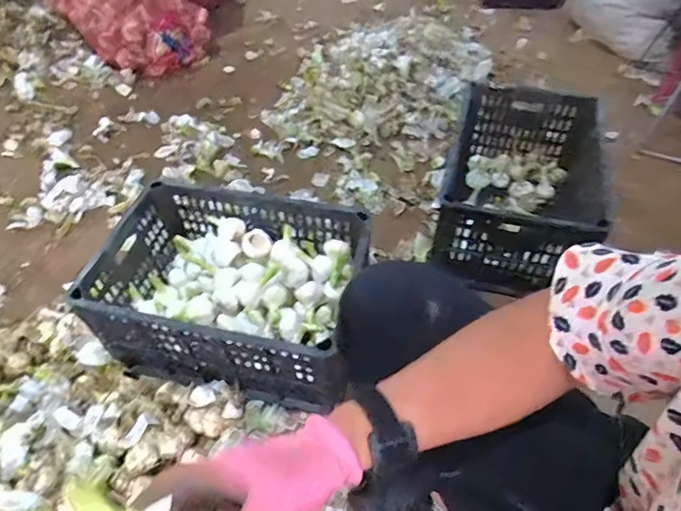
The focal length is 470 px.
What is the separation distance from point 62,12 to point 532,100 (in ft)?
4.795

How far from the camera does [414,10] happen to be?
5.721 ft

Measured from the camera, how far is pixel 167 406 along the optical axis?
0.826 metres

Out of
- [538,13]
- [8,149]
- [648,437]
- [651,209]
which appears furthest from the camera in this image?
[538,13]

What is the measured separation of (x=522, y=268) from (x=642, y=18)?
1190 mm

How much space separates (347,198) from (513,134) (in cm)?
44.9

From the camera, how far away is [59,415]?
792 millimetres

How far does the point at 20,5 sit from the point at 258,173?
1235 mm

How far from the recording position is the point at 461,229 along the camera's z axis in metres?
0.910

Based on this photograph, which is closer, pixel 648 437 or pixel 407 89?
pixel 648 437

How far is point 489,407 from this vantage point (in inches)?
14.87

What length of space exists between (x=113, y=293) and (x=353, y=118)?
0.803 m

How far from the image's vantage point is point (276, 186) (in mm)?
1242

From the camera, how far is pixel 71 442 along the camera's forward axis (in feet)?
2.490

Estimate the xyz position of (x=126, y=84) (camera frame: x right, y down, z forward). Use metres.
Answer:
(-0.651, -0.522, 1.430)

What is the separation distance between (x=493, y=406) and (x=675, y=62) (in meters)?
1.831

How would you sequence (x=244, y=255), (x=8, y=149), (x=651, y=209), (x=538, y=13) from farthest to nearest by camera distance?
(x=538, y=13), (x=8, y=149), (x=651, y=209), (x=244, y=255)

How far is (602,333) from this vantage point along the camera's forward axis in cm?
32.6

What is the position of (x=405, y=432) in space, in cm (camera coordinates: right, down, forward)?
(4.8, 13.0, 34.4)

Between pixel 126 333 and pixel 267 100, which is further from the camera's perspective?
pixel 267 100

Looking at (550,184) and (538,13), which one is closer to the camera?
(550,184)

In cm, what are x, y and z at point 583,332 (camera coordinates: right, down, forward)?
(17.9, 5.7, 34.6)

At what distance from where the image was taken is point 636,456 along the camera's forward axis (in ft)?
1.067
